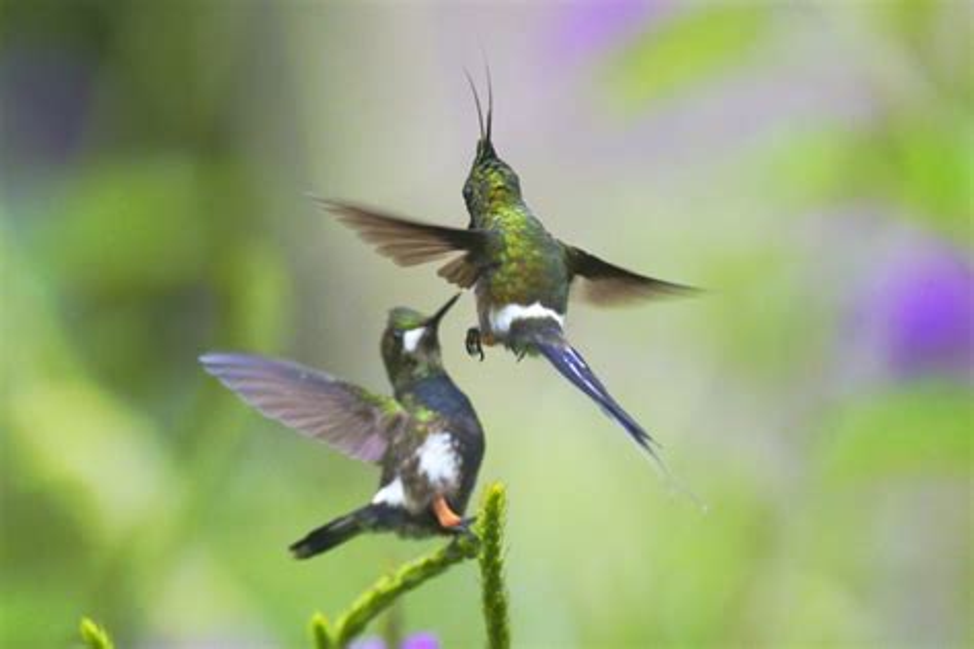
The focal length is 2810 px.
the hummingbird located at (512,268) camera distance: 25.0 inches.
